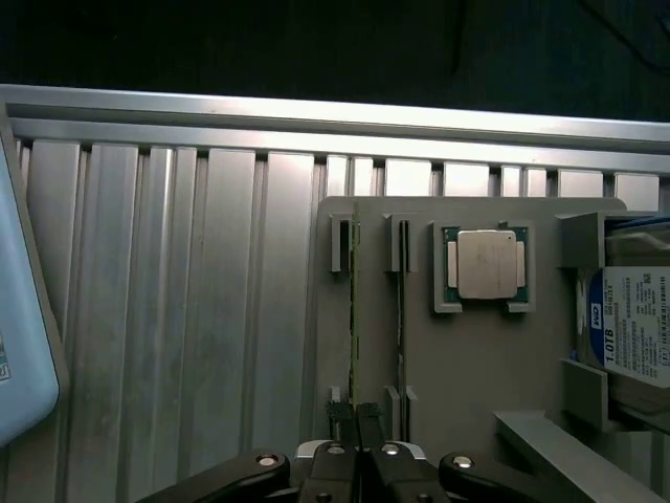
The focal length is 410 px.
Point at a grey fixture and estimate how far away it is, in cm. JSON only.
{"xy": [470, 367], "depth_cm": 26.8}
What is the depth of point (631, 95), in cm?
119.2
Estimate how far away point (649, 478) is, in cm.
27.9
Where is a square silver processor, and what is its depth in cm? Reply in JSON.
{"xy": [487, 264], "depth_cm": 25.6}
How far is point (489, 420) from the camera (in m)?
0.267
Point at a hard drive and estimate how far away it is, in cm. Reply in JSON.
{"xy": [632, 326], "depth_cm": 21.5}
